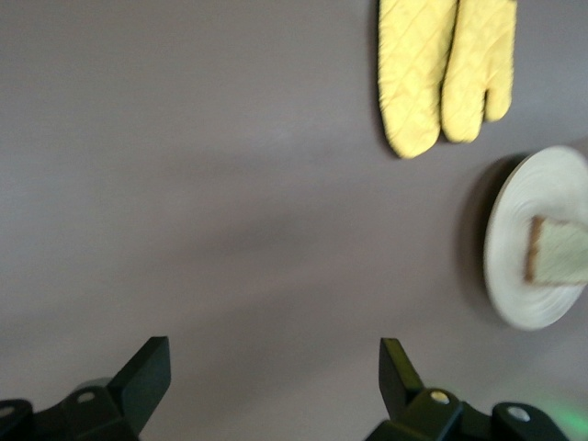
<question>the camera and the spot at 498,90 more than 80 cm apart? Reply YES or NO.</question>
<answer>NO.</answer>
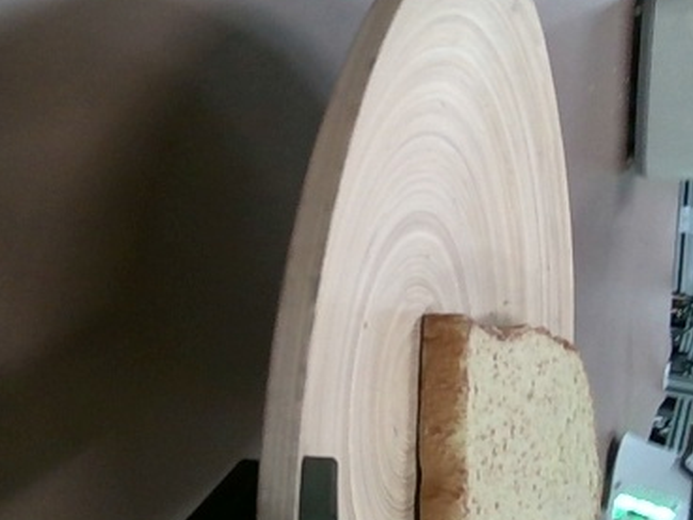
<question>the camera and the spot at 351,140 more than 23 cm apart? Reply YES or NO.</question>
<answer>NO.</answer>
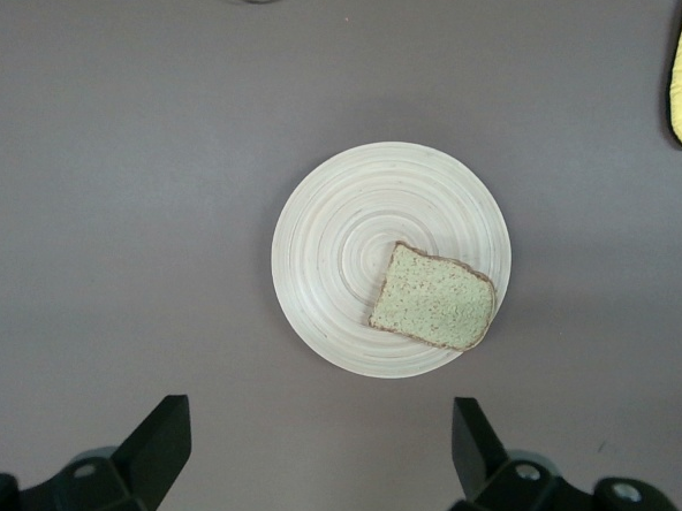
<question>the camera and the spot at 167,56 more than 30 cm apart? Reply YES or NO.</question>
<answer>YES.</answer>
